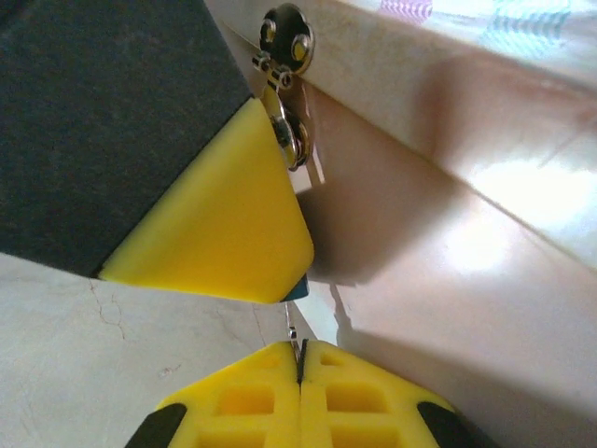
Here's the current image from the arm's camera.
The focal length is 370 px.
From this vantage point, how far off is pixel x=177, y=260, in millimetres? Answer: 56
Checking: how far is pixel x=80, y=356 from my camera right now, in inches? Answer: 8.0
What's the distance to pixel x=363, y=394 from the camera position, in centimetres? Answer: 7.2
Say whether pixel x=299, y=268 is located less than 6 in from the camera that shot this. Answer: yes
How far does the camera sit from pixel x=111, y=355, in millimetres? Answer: 198
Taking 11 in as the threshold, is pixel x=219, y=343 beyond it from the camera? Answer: no
